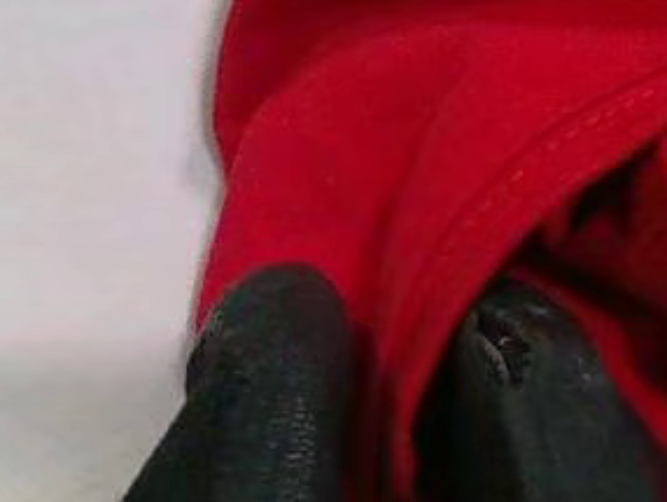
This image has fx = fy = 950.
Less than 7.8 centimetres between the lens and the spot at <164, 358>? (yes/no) no
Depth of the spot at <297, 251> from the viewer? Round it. 11 centimetres
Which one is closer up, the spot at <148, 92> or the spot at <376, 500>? the spot at <376, 500>
